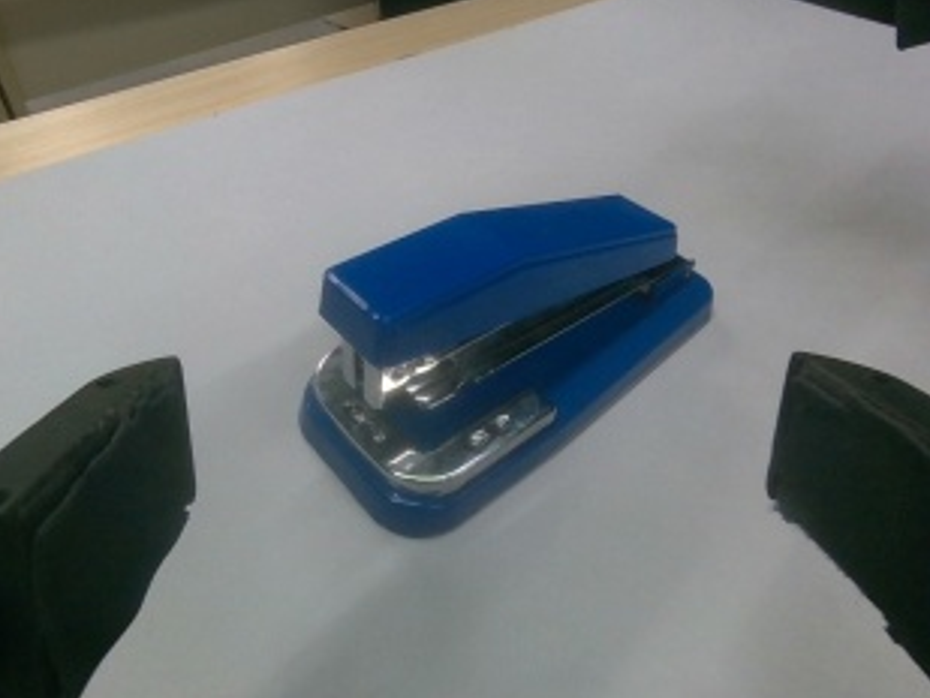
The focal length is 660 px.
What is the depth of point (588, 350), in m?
0.188
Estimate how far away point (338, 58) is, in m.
0.408
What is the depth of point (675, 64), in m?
0.360
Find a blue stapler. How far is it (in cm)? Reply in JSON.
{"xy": [510, 314], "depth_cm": 15.5}
